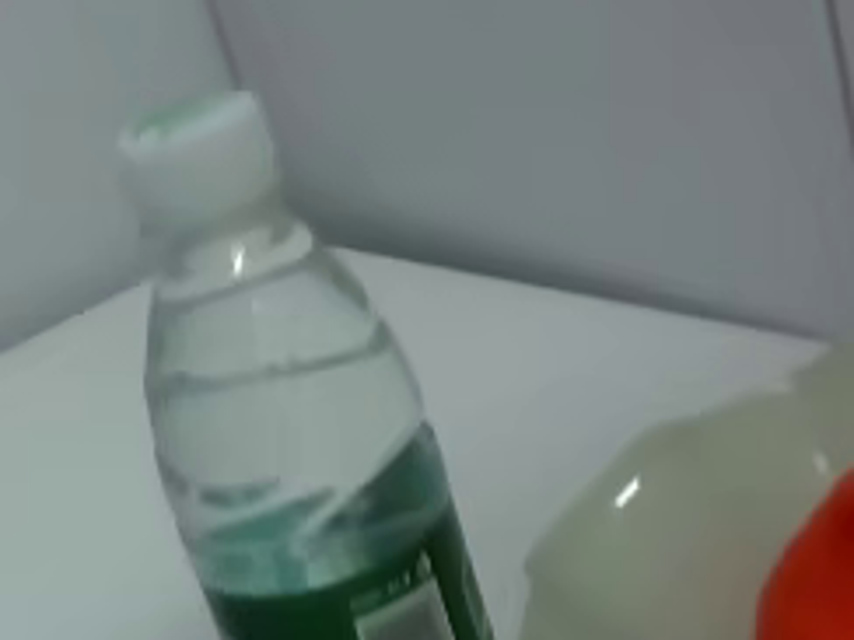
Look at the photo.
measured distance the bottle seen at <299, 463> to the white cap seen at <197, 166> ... 0.07 m
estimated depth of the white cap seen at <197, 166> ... 0.43 m
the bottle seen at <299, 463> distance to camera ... 0.44 m
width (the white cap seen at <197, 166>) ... 0.03 m
